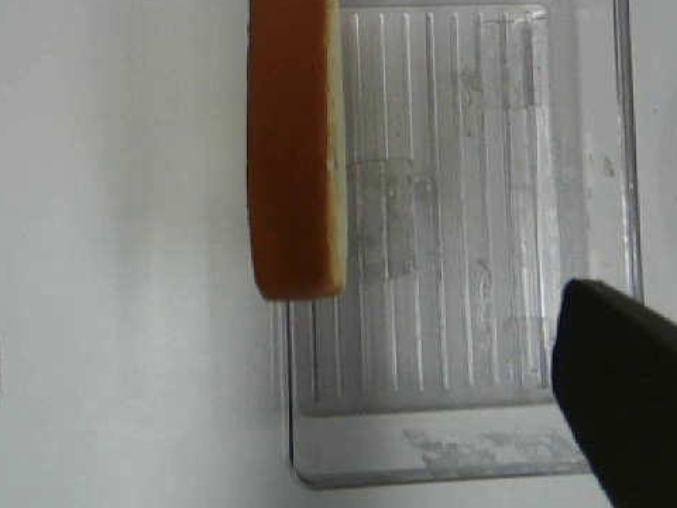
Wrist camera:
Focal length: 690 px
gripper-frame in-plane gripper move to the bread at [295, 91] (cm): right by 1 and up by 3
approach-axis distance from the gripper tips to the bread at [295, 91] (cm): 6
